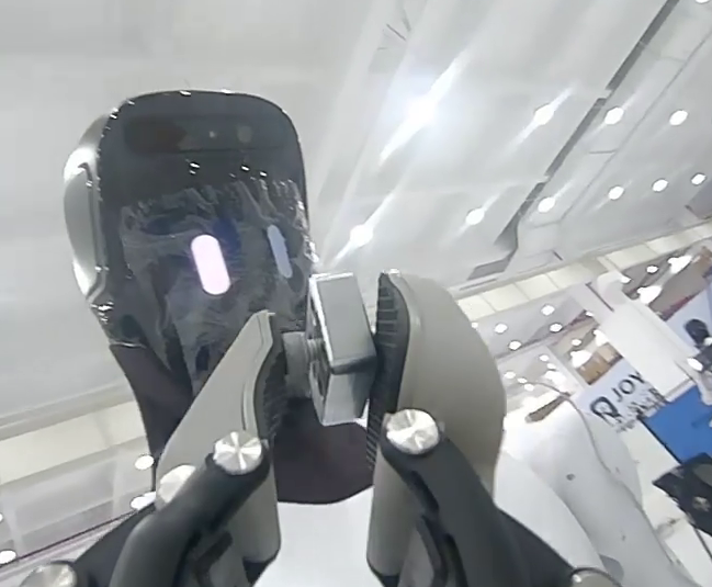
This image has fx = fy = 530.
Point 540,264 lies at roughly 6.92 m from the camera.
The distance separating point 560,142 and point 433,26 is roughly 2.27 m.
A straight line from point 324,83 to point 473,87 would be 1.44 m long.
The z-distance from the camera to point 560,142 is 5.67 m.
